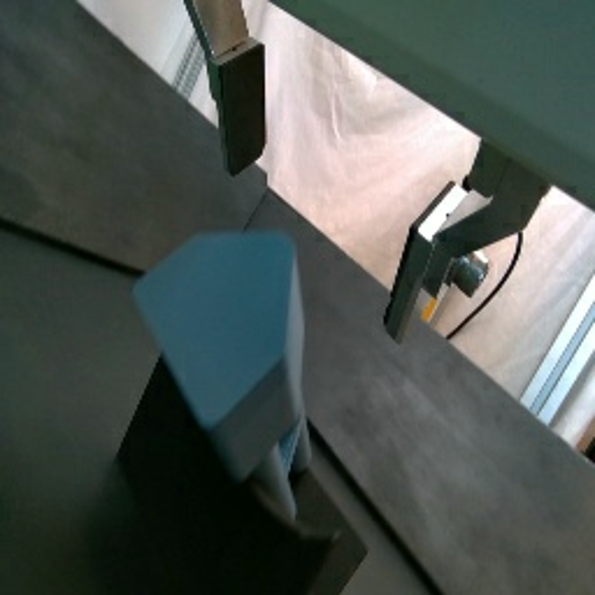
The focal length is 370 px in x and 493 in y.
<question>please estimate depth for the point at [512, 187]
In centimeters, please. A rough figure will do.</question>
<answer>around 9 centimeters</answer>
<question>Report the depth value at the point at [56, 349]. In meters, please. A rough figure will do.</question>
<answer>around 0.24 meters</answer>
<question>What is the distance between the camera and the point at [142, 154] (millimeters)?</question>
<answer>around 434 millimeters</answer>
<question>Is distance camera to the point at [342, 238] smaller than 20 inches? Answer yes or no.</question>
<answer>no</answer>
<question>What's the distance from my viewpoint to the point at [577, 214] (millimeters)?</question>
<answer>around 492 millimeters</answer>
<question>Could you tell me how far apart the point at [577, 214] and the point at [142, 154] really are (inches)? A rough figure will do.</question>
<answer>around 23 inches</answer>
